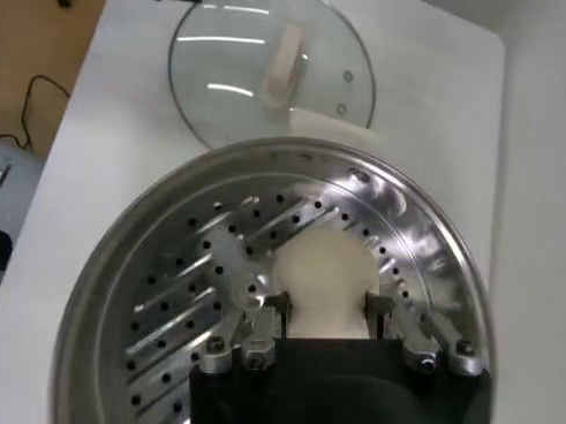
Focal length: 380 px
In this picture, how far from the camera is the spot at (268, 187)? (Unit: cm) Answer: 32.0cm
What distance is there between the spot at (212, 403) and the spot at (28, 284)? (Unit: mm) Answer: 380mm
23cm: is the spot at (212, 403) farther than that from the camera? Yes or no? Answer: No
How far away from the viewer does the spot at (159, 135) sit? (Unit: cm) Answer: 46.9cm
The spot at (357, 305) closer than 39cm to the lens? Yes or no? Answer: Yes
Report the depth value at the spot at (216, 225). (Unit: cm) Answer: 31.3cm
